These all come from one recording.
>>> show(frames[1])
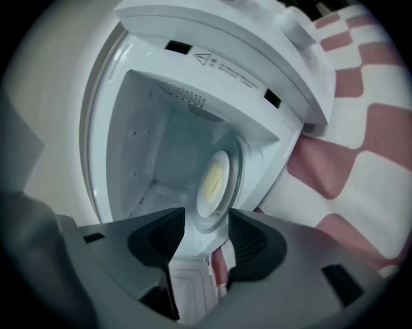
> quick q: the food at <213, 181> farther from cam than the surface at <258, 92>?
Yes.
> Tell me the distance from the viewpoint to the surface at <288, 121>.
8.9 cm.
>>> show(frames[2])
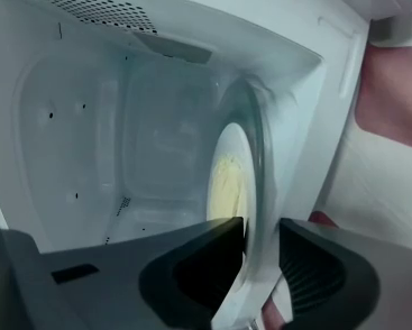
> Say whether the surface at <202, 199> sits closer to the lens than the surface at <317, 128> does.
No.
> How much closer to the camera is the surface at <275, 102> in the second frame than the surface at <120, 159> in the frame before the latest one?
2.7 cm.
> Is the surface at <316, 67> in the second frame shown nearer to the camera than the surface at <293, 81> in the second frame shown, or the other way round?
The surface at <316, 67> in the second frame shown.
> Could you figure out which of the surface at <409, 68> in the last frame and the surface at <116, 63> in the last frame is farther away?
The surface at <116, 63> in the last frame.
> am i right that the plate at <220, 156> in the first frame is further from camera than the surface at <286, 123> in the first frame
Yes.
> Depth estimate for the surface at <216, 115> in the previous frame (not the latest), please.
15.1 cm.
